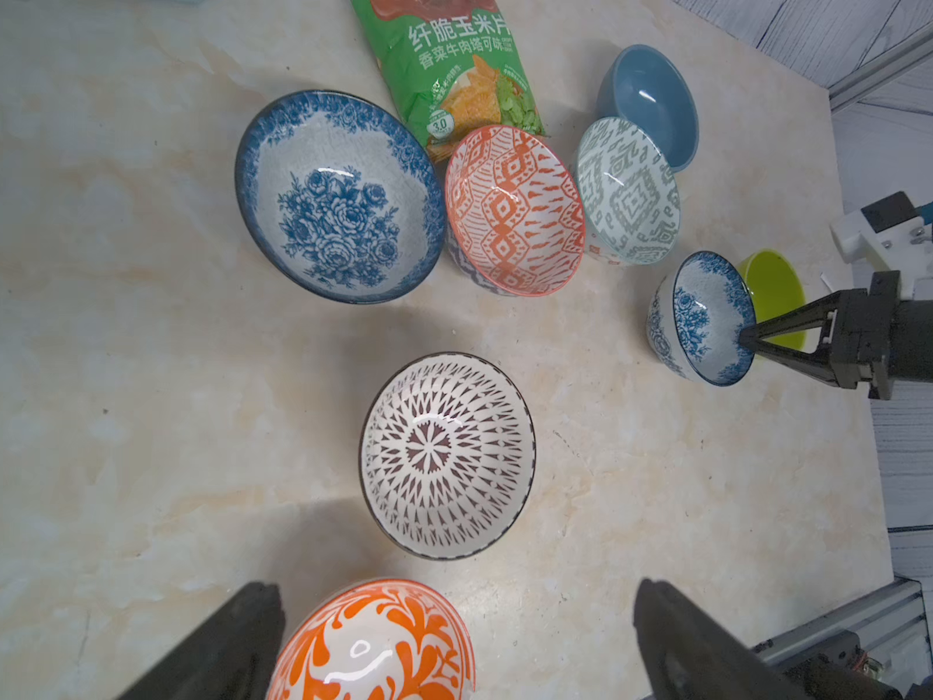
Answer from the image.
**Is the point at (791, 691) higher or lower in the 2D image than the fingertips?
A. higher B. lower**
B. lower

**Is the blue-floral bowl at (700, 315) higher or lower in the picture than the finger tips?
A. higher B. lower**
A. higher

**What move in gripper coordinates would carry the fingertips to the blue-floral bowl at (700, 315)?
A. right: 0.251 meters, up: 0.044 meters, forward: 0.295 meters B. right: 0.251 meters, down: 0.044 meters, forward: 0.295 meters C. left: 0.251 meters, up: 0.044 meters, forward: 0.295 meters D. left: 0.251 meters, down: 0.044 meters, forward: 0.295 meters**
B. right: 0.251 meters, down: 0.044 meters, forward: 0.295 meters

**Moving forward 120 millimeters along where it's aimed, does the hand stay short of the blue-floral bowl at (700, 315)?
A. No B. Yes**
B. Yes

